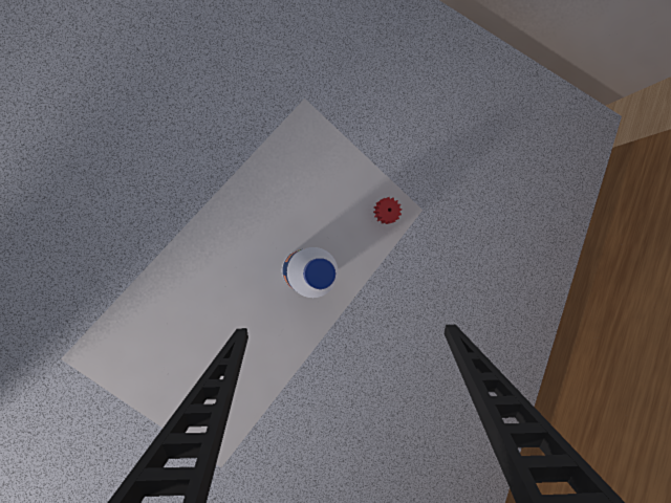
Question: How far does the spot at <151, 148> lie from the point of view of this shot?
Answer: 40.7 cm

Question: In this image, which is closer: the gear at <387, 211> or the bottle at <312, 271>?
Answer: The bottle

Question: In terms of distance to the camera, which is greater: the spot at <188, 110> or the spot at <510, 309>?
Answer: The spot at <510, 309>

